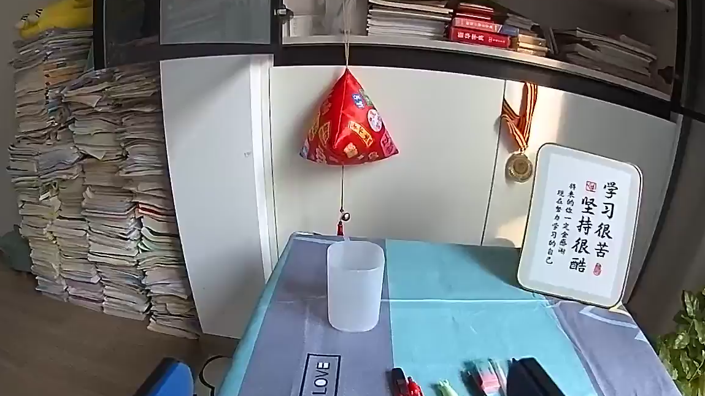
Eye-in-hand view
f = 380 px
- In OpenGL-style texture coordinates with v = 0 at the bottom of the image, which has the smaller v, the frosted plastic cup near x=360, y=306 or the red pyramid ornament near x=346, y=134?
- The frosted plastic cup.
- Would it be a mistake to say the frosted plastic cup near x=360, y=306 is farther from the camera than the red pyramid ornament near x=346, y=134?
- Yes.
